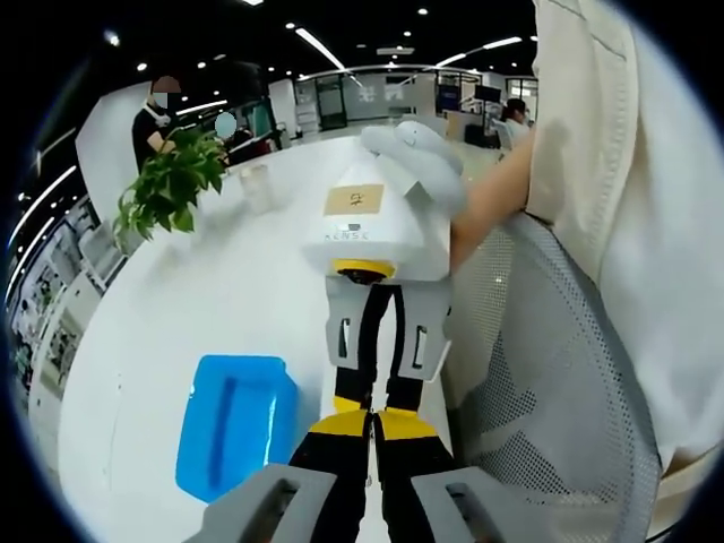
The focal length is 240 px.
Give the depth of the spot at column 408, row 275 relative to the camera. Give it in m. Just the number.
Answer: 0.115
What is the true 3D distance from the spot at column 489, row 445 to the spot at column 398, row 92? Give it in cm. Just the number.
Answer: 581.4
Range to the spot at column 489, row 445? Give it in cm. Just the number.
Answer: 19.6
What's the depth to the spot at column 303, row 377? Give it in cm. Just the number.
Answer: 26.4
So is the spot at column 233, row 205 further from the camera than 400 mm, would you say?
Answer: Yes.
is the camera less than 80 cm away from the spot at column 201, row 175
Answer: Yes.
